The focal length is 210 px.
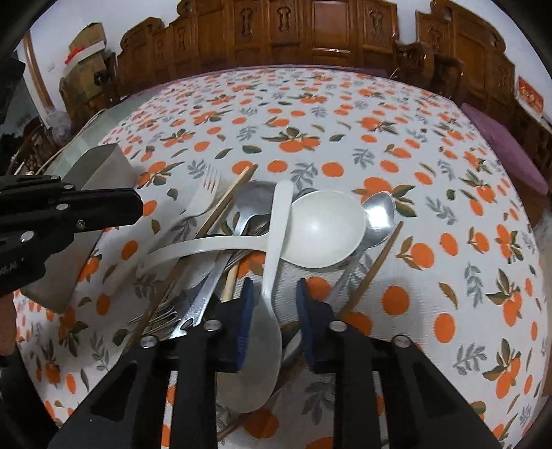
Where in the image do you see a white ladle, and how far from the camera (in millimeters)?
(327, 231), 133 millimeters

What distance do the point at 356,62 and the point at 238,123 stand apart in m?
0.98

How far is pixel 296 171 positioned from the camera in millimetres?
190

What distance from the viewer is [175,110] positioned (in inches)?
13.59

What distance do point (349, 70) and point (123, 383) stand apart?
1.12 meters

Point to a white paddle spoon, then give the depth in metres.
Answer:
[273,262], 0.130 metres

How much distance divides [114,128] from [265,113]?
446mm

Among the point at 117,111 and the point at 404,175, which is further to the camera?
the point at 117,111

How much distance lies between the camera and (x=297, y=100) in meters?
0.29

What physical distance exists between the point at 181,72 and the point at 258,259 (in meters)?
1.55

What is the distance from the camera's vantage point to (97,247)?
170 mm

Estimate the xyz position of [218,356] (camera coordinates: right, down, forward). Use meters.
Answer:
(-0.020, 0.044, 0.065)

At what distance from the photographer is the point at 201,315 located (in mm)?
125

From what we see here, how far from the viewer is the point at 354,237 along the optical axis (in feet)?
0.40

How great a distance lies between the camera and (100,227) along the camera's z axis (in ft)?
0.28

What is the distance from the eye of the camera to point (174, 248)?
136 millimetres

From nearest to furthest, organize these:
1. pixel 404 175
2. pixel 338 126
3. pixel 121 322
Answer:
1. pixel 121 322
2. pixel 404 175
3. pixel 338 126

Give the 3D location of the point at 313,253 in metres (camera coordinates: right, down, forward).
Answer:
(0.024, 0.013, 0.132)
